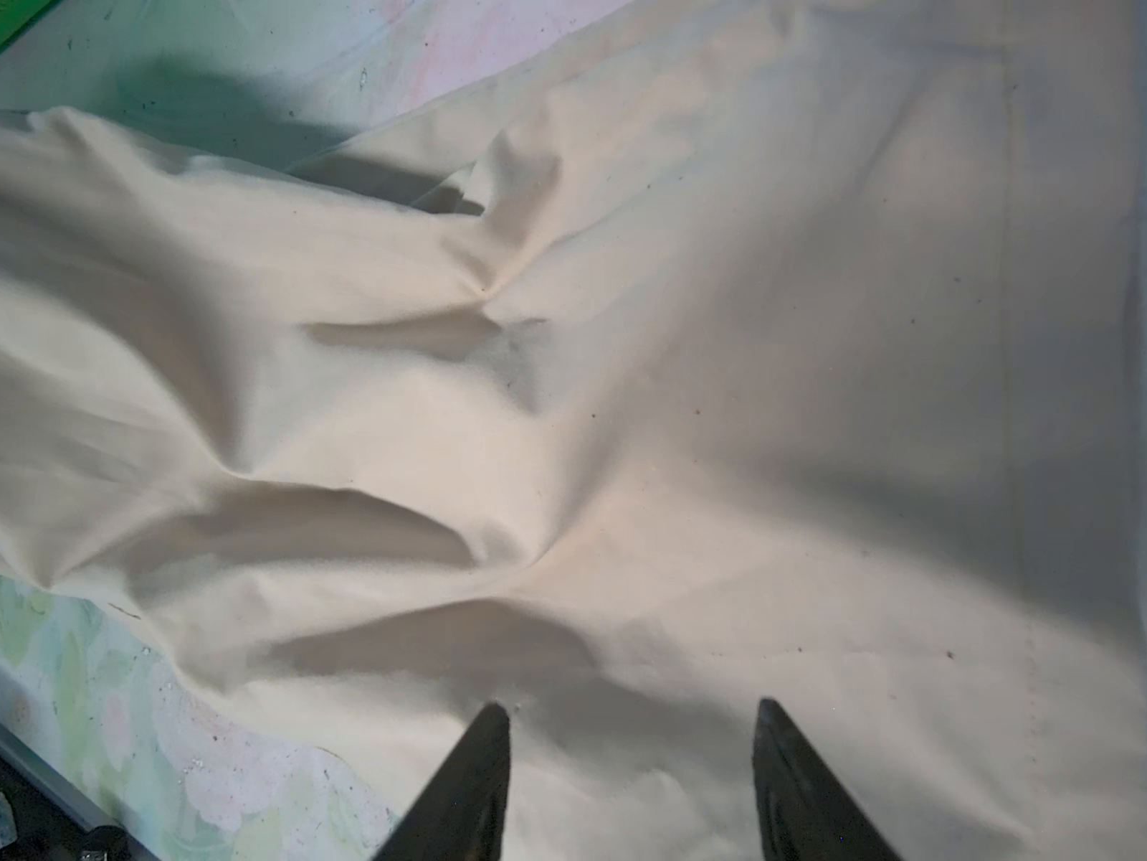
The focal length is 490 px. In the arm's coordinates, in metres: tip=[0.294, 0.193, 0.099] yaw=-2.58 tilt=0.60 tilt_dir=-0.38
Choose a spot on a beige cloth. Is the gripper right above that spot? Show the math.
Beige cloth: at (637, 428)
Going straight down, the gripper lands at: (703, 602)
Gap right in the picture ≈ -0.020 m
Gap up in the picture ≈ 0.056 m
Picture right, in the arm's axes = (cos(yaw), sin(yaw)) = (cos(-2.58), sin(-2.58)) = (-0.846, -0.533)
Picture up, in the arm's axes = (-sin(yaw), cos(yaw)) = (0.533, -0.846)
Move = gap right × picture right + gap up × picture up = -0.020 × (-0.846, -0.533) + 0.056 × (0.533, -0.846) = (0.047, -0.037) m
Goal = tip + move = (0.294, 0.193) + (0.047, -0.037) = (0.341, 0.156) m
Length of the move = √(0.047² + (-0.037)²) = 0.060 m
Lined up (within 0.02 m)? 0.060 ≥ 0.02, so no
